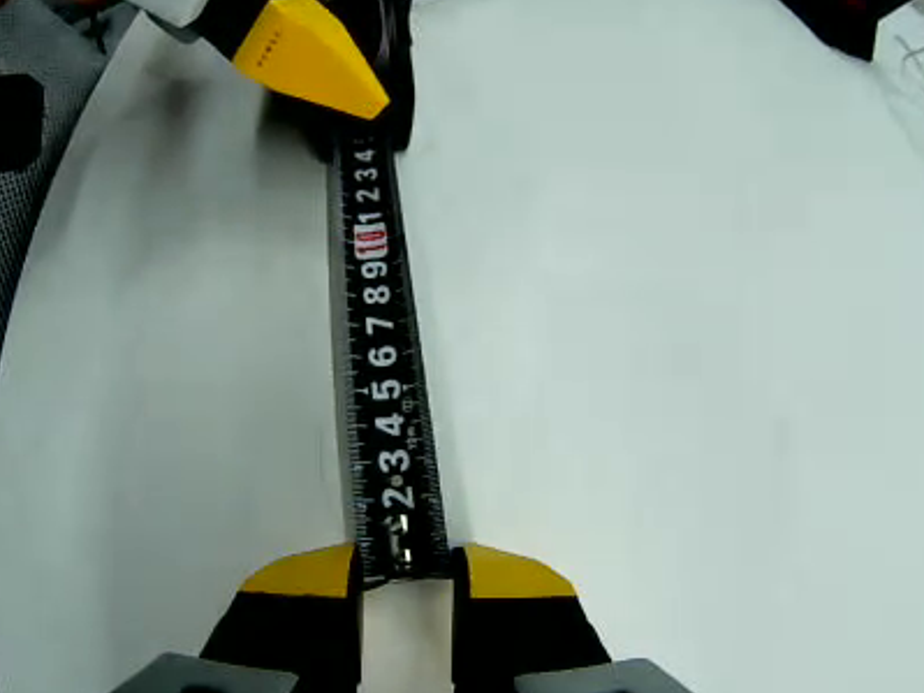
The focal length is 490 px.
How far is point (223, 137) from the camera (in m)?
0.205
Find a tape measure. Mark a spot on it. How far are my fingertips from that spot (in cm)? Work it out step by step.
Where the fingertips would meet: at (422, 527), depth ≈ 12.5 cm
Tape measure: at (399, 534), depth ≈ 10.6 cm
Forward = object depth - fingertip depth = 10.6 - 12.5 = -1.9 cm
Right of the fingertips ≈ -0.6 cm
Down from the fingertips ≈ -0.8 cm
Straight-line distance = sqrt(forward^2 + right^2 + down^2) = sqrt((-1.9)^2 + (-0.6)^2 + (-0.8)^2) = 2.1 cm
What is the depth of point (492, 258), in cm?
16.8
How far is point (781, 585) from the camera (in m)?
0.109
